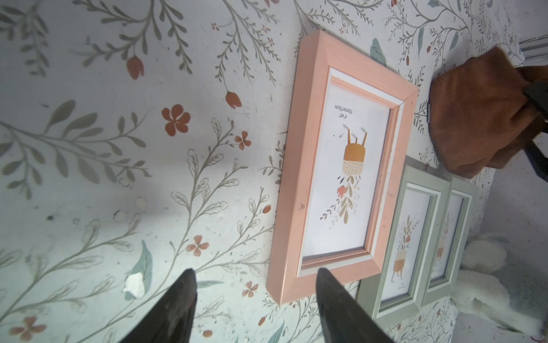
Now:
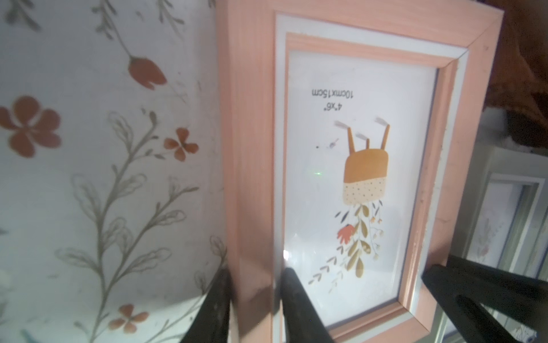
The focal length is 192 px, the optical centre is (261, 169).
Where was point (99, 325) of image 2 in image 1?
[181, 246]
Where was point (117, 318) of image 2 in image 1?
[192, 244]
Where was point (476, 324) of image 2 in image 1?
moved
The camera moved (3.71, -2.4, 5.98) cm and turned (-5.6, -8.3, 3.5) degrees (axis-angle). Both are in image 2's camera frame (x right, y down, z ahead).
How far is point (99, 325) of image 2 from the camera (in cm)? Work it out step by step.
In image 1: (181, 246)
Lens distortion: small, but non-square pixels can throw off triangulation
Depth ≈ 8.2 cm
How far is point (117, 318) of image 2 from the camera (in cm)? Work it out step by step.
In image 1: (192, 244)
Lens distortion: small, but non-square pixels can throw off triangulation
Depth ≈ 8.4 cm
